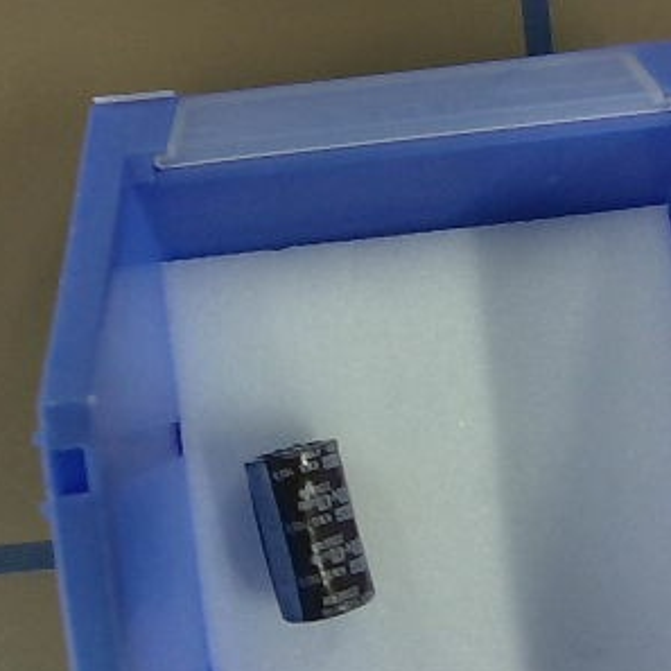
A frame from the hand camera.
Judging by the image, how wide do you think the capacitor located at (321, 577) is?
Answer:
~3.1 centimeters
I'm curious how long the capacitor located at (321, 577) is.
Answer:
~5.5 centimeters
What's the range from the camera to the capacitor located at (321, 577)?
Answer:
~33.8 centimeters
